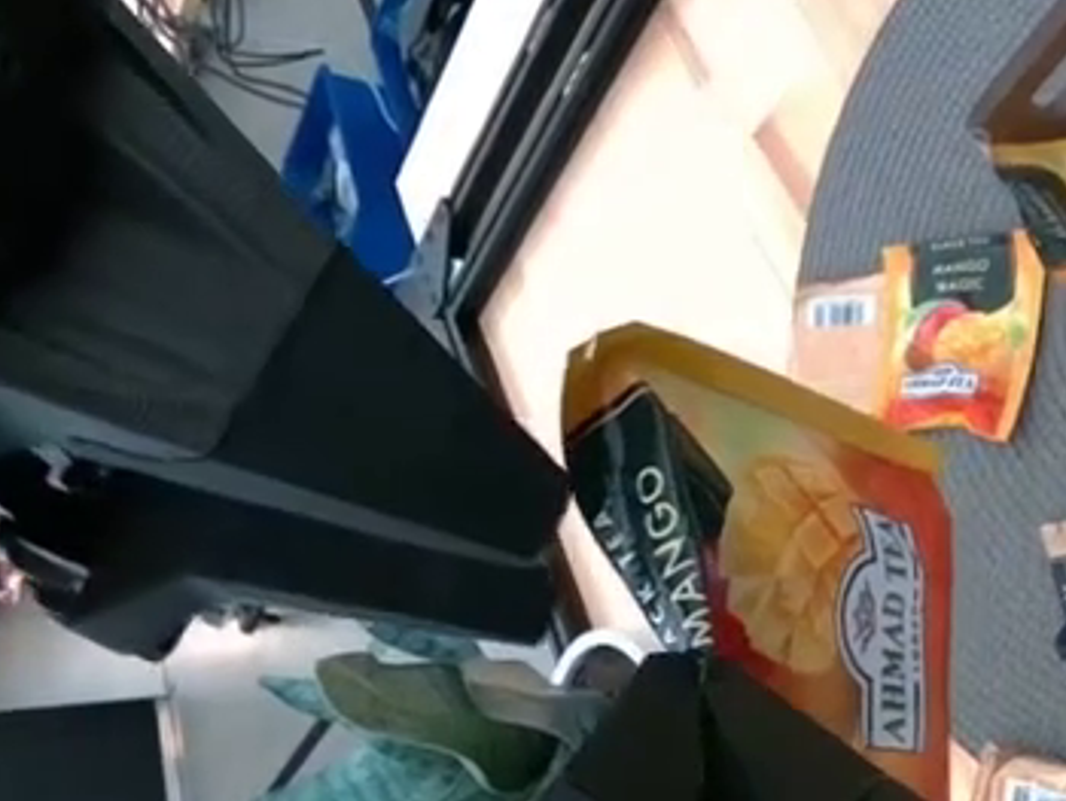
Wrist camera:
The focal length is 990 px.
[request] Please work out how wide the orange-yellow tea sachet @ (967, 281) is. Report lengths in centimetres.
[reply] 5.7
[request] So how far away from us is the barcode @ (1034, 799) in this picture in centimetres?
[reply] 34.0
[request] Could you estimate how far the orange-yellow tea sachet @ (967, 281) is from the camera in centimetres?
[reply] 36.7
